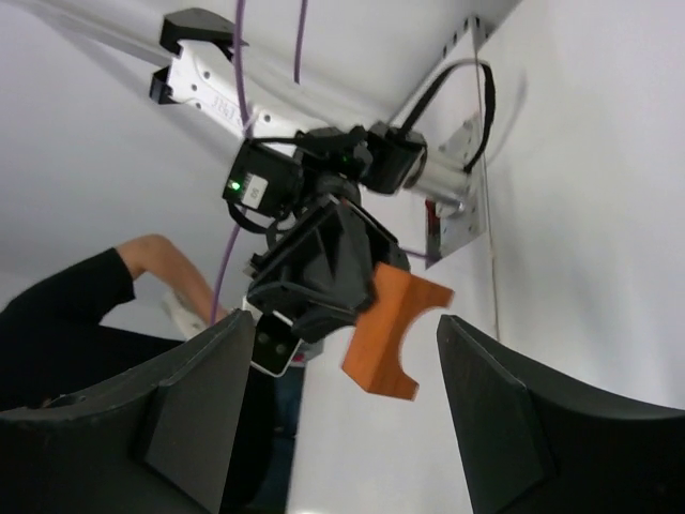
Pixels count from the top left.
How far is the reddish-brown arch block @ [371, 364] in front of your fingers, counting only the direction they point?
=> 1.3cm.
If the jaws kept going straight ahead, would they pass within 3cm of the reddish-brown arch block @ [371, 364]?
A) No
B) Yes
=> A
